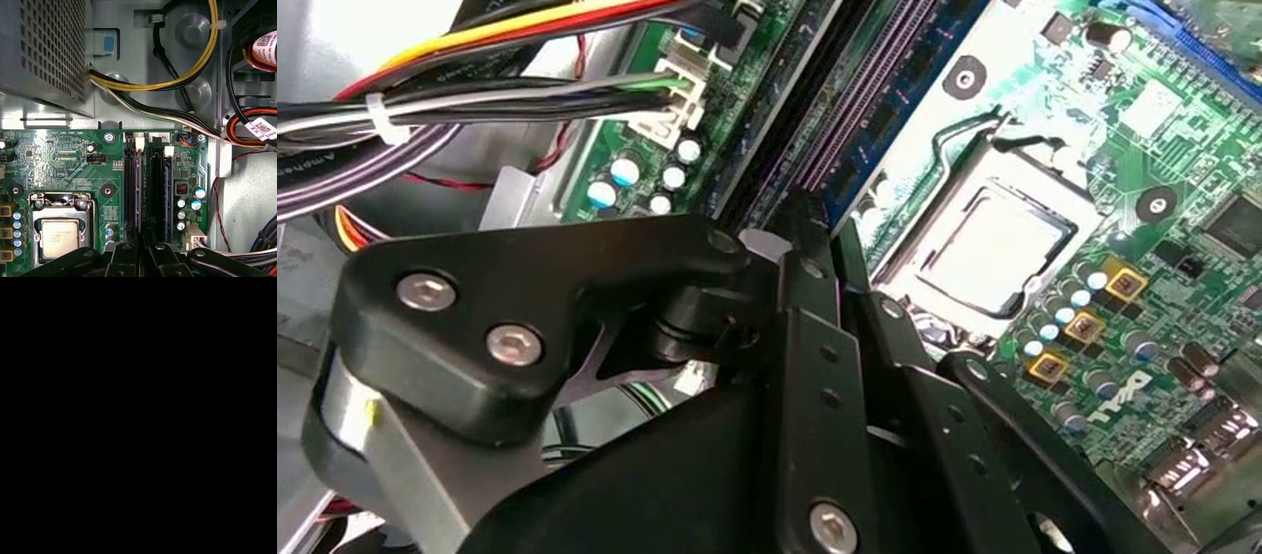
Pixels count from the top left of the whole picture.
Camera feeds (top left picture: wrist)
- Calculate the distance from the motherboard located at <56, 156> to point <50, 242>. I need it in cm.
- 6.9 cm
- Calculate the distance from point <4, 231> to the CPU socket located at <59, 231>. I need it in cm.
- 4.4 cm
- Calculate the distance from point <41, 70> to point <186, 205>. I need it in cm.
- 14.7 cm
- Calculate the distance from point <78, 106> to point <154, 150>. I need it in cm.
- 6.5 cm
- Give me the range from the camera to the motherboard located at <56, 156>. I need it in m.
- 0.180 m
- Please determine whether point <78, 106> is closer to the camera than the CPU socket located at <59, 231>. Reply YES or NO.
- YES
